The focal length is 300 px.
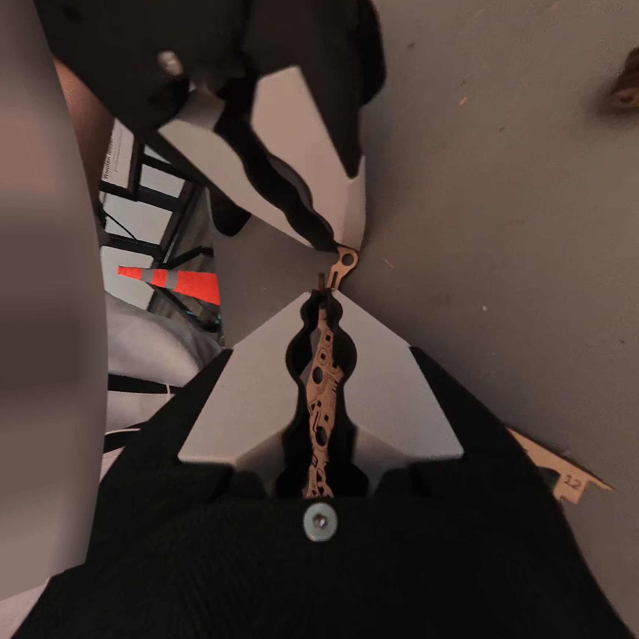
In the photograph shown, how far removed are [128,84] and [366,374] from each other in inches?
4.46

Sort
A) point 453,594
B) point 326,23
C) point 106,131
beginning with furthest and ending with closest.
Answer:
point 106,131
point 326,23
point 453,594

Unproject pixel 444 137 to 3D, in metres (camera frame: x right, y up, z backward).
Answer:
(0.059, 0.086, -0.138)

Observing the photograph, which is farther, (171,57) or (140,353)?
(140,353)

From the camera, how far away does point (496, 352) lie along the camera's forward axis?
11.2 centimetres

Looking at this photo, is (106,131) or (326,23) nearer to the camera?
(326,23)

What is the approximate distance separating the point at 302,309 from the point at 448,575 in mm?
87

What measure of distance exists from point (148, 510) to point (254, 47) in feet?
0.357

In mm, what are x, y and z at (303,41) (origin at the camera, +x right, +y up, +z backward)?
(-4, 68, -72)

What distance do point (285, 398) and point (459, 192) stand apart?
0.117m

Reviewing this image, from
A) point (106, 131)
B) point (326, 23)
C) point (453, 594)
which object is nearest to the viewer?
point (453, 594)

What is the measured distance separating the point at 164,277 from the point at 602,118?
189.1 centimetres

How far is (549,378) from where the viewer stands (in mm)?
98

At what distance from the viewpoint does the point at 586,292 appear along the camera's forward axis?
93 mm

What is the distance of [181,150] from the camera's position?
11.6cm

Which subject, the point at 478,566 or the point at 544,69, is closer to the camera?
the point at 478,566

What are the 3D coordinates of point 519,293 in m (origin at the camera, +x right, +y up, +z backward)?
(0.074, 0.010, -0.107)

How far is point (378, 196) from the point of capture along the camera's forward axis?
16.7 cm

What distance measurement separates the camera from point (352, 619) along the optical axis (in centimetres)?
4.1

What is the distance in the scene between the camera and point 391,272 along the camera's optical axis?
154mm

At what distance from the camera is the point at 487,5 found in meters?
0.128

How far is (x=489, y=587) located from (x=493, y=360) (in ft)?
0.277

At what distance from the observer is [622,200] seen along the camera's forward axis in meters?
0.088
